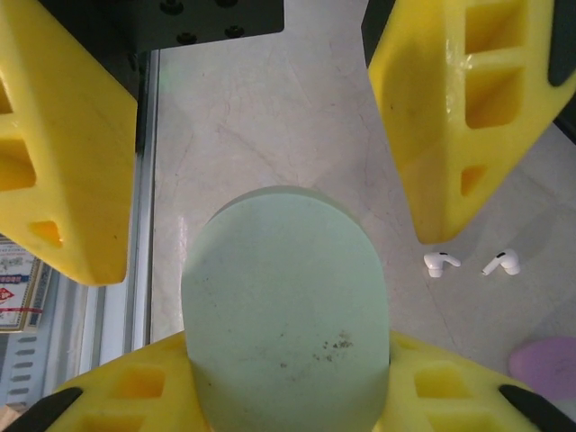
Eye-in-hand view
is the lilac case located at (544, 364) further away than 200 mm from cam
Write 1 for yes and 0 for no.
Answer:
1
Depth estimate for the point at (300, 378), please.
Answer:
66 mm
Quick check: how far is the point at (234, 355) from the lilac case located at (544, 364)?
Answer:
298 mm
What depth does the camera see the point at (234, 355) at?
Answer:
67 mm
